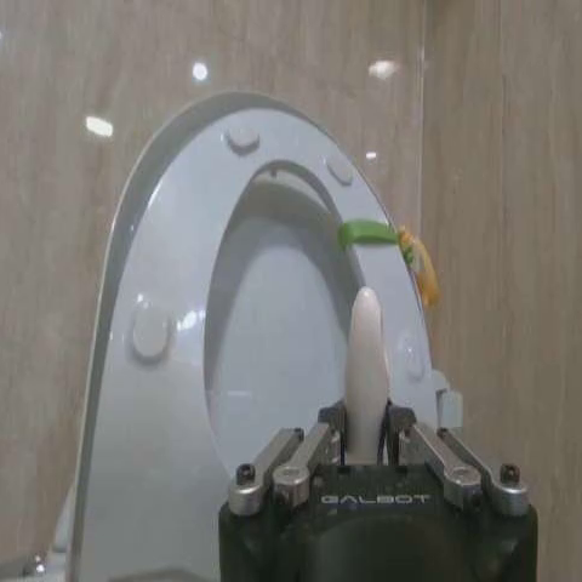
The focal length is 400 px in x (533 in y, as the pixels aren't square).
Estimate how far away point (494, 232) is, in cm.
83.8
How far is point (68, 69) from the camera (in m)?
0.659
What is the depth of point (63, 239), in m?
0.632
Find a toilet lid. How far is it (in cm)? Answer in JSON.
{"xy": [229, 287], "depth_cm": 48.2}
